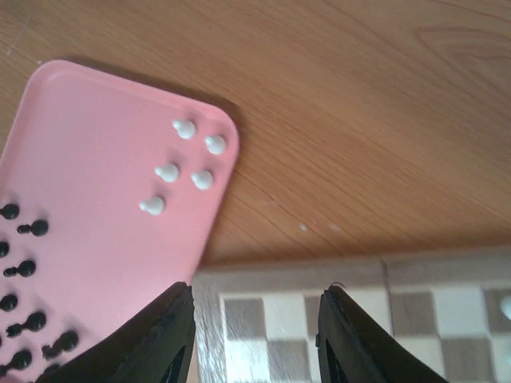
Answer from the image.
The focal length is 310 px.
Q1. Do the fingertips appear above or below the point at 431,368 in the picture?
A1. In the picture, the fingertips are above the point at 431,368.

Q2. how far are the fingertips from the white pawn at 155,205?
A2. I estimate 7.8 inches.

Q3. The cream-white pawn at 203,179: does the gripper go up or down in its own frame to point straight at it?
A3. Move down.

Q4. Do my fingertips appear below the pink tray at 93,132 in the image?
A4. Yes.

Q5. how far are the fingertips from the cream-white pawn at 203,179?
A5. I estimate 7.1 inches.

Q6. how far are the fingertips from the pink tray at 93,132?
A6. I estimate 10.4 inches.

